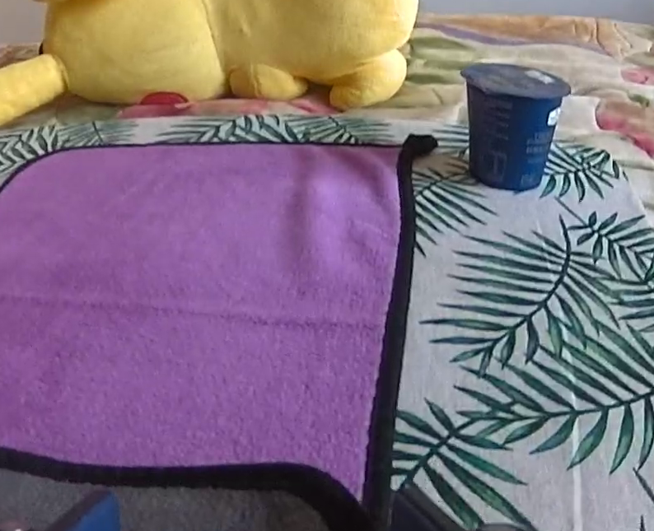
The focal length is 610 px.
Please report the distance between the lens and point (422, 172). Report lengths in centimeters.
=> 38.6 cm or so.
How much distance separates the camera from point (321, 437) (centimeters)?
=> It's roughly 20.5 cm from the lens.
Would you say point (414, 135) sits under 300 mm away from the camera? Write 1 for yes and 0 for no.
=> 0
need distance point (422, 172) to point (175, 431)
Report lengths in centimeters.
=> approx 24.3 cm
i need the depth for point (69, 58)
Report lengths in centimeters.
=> Estimated at 53.9 cm.
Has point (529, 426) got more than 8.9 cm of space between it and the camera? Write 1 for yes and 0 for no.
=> 1
